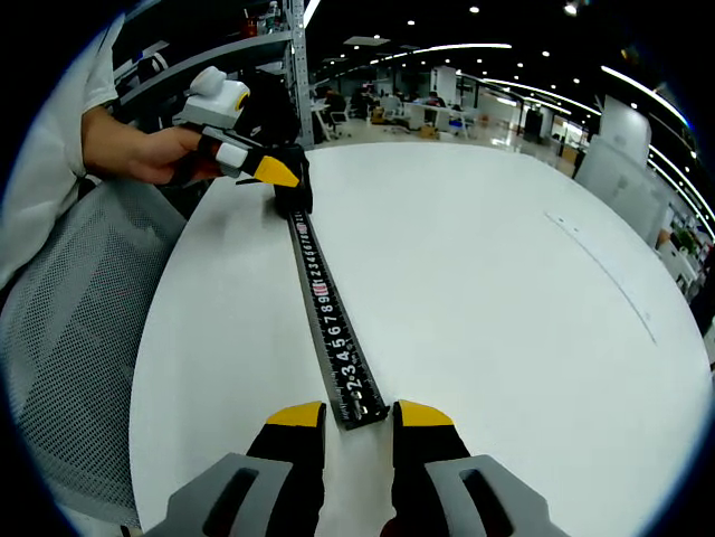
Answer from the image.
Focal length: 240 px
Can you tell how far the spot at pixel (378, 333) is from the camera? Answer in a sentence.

From the lens, the spot at pixel (378, 333) is about 6.5 inches away.

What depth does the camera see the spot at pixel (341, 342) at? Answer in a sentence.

Measured from the camera, the spot at pixel (341, 342) is 6.0 inches away.

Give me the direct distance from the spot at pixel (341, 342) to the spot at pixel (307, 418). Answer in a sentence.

The spot at pixel (341, 342) and the spot at pixel (307, 418) are 2.7 inches apart.

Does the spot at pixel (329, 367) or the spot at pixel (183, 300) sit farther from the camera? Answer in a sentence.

Comparing the spot at pixel (183, 300) and the spot at pixel (329, 367), the more distant object is the spot at pixel (183, 300).

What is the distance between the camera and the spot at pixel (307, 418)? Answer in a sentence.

In camera coordinates, the spot at pixel (307, 418) has a depth of 3.4 inches.

